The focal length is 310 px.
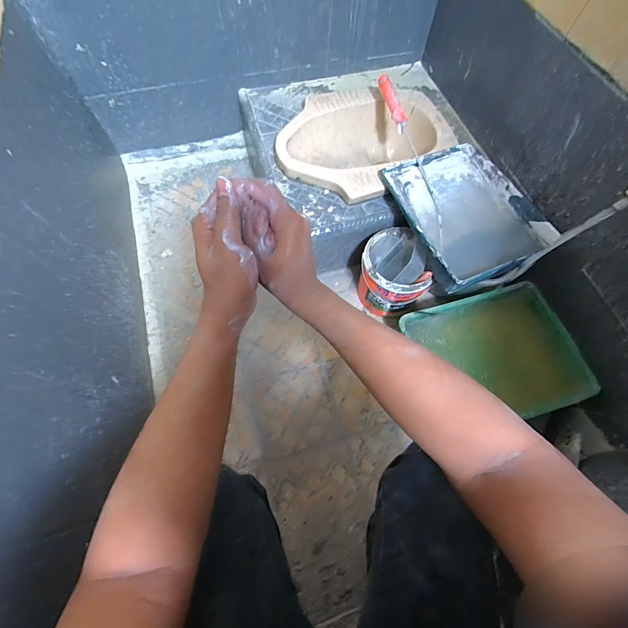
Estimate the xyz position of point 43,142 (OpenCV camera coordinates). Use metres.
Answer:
(-0.536, -0.340, 0.623)

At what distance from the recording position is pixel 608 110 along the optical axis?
602 millimetres

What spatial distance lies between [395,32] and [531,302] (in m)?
0.909

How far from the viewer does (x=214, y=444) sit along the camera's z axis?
31.7 cm

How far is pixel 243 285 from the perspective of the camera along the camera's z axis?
11.79 inches

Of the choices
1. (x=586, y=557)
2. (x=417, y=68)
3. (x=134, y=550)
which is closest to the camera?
(x=586, y=557)

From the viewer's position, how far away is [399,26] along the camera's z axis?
3.152 feet

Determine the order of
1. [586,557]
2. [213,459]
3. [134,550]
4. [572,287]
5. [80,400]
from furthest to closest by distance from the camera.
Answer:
[572,287]
[80,400]
[213,459]
[134,550]
[586,557]

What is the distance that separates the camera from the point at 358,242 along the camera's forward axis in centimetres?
87.7

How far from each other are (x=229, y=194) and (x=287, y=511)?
0.718 m

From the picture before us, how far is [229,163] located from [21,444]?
1.054 metres

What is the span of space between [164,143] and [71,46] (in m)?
0.319

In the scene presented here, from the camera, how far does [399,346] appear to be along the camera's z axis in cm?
32.2

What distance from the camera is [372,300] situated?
0.867 meters

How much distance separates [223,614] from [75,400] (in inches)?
15.15

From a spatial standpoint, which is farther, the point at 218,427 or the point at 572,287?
the point at 572,287

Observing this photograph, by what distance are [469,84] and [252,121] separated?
0.637 metres

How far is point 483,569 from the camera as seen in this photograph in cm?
30.4

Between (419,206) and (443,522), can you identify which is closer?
(443,522)

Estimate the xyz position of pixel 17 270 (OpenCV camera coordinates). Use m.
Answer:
(-0.427, -0.063, 0.454)

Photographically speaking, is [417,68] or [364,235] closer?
[364,235]

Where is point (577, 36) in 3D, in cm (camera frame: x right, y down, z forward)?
(51.8, -54.4, 61.8)

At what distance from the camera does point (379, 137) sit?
1.000 m
